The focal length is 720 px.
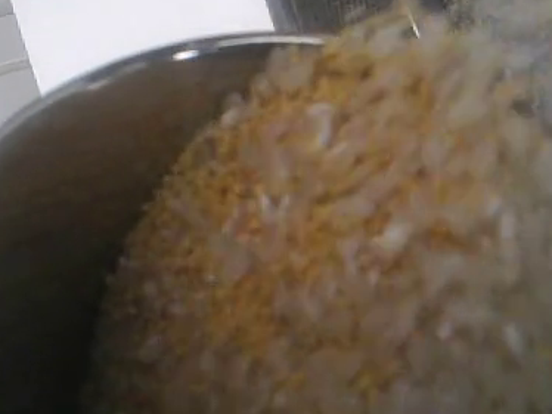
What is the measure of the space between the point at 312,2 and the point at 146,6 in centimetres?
17.1

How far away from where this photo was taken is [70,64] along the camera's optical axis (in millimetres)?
417

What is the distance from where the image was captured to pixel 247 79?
0.347 feet

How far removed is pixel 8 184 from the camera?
0.096 metres

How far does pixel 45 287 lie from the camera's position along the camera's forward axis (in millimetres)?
103

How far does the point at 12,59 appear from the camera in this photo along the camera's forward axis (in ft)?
2.809

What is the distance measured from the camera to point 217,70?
104mm

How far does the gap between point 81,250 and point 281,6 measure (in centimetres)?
8.4

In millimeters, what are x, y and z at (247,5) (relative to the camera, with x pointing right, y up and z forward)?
(-11, 74, 260)

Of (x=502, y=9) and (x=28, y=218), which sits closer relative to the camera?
(x=28, y=218)

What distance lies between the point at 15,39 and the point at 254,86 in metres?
0.833

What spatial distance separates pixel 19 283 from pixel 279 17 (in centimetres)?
9.4

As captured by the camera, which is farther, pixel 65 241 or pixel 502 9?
pixel 502 9

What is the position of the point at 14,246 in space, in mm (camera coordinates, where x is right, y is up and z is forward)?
(-35, -5, 98)

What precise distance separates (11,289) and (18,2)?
40.1cm

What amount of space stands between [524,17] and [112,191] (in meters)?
0.105

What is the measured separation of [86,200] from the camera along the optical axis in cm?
10.6

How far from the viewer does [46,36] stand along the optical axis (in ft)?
1.411

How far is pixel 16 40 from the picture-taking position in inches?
33.78

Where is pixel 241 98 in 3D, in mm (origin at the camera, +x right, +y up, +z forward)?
(-5, 16, 107)
